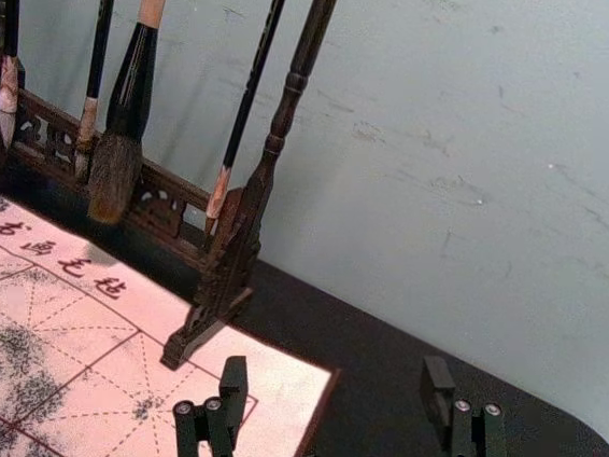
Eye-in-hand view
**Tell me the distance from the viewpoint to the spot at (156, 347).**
30 centimeters

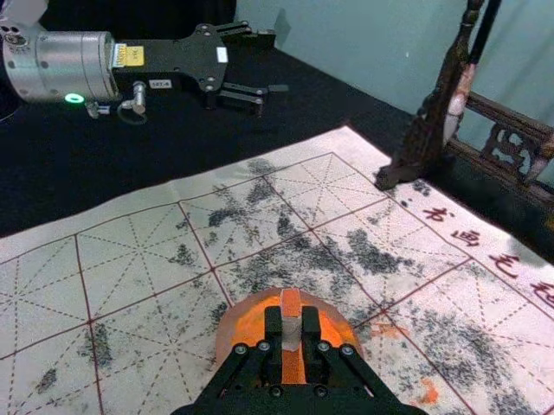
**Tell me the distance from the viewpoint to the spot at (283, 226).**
33 centimeters

